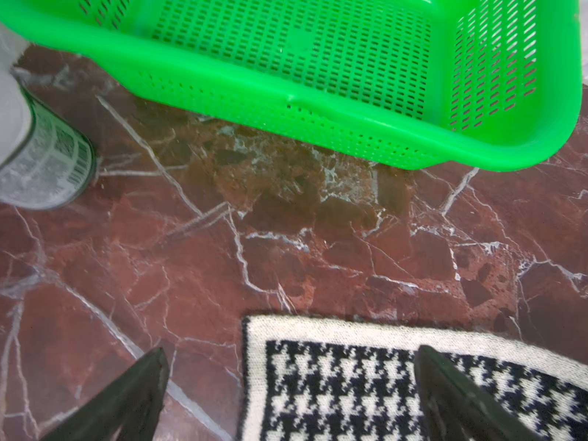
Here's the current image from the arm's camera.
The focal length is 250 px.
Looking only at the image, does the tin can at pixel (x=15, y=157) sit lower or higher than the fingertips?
higher
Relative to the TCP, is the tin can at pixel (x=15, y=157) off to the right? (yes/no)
no
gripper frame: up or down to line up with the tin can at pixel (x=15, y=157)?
up
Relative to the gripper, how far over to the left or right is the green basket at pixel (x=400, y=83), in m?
0.114 right
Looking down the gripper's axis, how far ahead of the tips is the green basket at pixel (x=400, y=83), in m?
0.223
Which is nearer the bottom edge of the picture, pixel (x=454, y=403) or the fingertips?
pixel (x=454, y=403)
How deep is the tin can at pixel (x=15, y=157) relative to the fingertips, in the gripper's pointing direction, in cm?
8.7
